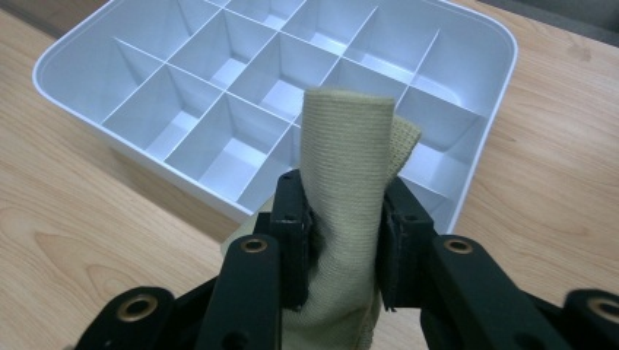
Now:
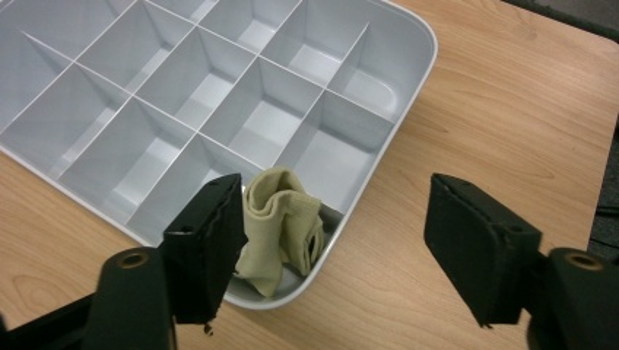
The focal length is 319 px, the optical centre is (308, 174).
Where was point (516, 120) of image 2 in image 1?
[582, 132]
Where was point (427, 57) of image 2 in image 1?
[504, 65]
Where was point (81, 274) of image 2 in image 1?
[154, 266]
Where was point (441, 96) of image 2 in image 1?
[505, 108]
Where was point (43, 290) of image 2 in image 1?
[116, 281]
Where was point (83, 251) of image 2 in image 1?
[157, 243]
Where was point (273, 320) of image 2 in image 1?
hidden
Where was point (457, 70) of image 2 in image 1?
[517, 85]
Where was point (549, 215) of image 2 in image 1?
out of view
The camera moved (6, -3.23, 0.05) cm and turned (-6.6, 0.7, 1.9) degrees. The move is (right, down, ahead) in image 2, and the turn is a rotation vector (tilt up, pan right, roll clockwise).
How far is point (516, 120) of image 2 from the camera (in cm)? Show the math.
In image 1: (582, 132)
Lens distortion: small
With the camera's turn undone = (582, 132) rotated by (6.6, -0.7, -1.9) degrees = (580, 85)
Disparity in x = 580 − 516 = 64 px
Pixels from centre = 580 − 308 = 272 px
Depth = (focal length × move right − pixels from centre × move ahead) ÷ disparity = (319 × 6 − 272 × 0.05) ÷ 64 = (1914 − 13.6) ÷ 64 = 1900.4 ÷ 64 = 29.7 cm
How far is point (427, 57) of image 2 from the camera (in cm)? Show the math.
In image 1: (504, 65)
Lens distortion: small
With the camera's turn undone = (504, 65) rotated by (6.6, -0.7, -1.9) degrees = (504, 16)
Disparity in x = 504 − 427 = 77 px
Pixels from centre = 504 − 308 = 196 px
Depth = (focal length × move right − pixels from centre × move ahead) ÷ disparity = (319 × 6 − 196 × 0.05) ÷ 77 = (1914 − 9.8) ÷ 77 = 1904.2 ÷ 77 = 24.7 cm
